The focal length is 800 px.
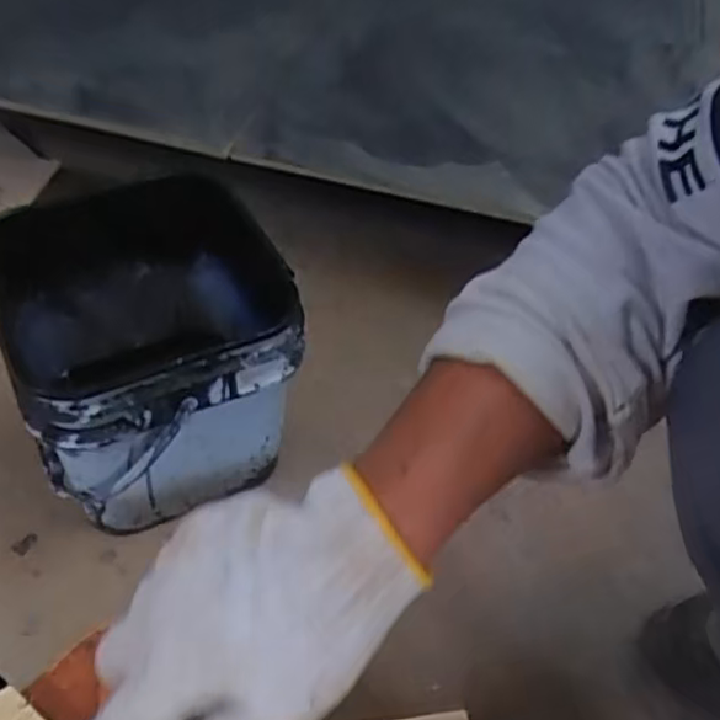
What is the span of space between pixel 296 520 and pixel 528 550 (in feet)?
1.237

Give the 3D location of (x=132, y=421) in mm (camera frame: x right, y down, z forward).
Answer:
(-153, 41, 534)

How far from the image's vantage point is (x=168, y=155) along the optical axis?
84.3cm

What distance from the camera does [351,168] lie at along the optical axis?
2.703 ft

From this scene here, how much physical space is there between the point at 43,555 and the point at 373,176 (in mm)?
471

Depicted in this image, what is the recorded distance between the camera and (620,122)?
105.1 centimetres

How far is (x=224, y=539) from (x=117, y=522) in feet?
1.094

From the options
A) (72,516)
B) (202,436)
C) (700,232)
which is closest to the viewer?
(700,232)

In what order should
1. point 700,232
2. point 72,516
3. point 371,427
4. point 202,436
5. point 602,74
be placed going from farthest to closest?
1. point 602,74
2. point 371,427
3. point 72,516
4. point 202,436
5. point 700,232

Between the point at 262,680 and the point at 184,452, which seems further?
the point at 184,452

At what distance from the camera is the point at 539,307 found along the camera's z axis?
37.1 cm

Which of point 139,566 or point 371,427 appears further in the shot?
point 371,427

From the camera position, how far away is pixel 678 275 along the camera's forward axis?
37.1 centimetres

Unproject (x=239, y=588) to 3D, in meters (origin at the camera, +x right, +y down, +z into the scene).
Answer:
(-0.047, 0.089, 0.312)

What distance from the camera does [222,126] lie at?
89.7 cm

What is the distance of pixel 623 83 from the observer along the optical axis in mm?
1071

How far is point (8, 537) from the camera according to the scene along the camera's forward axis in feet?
2.120

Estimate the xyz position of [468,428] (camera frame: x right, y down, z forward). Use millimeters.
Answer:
(47, 30, 350)

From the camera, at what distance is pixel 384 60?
3.367 feet

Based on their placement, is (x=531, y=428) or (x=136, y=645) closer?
(x=136, y=645)

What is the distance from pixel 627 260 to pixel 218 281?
43.4 centimetres

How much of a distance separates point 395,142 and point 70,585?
0.571m

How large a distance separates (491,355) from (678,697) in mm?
387
